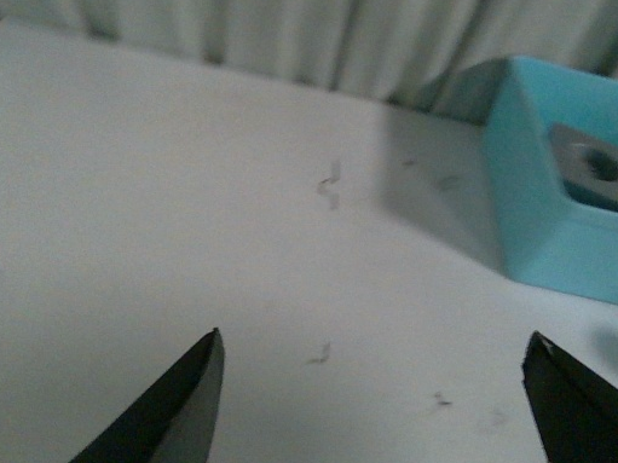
Q: What's the 3D distance the spot at pixel (538, 297) to the spot at pixel (284, 155)? Give it in metres.
A: Best guess: 0.272m.
Q: For the spot at pixel (76, 394) and the spot at pixel (538, 297), whose distance to the camera is larger?
A: The spot at pixel (538, 297).
Q: Could you estimate how far the spot at pixel (11, 241) is from the camera? Give it in metres.
A: 0.361m or so.
Q: Please identify which of the spot at pixel (284, 155) and the spot at pixel (152, 289) is nearest the camera.
A: The spot at pixel (152, 289) is closer.
Q: between the spot at pixel (182, 187) and the spot at pixel (361, 29) which is further from camera
A: I'd go with the spot at pixel (361, 29).
Q: What distance is there between the spot at pixel (76, 394) and the spot at pixel (152, 289)? Give it in metres.
A: Estimated: 0.088m.
Q: From the spot at pixel (11, 241), how far is the spot at pixel (361, 29)? Give it in metres.
A: That's roughly 0.383m.
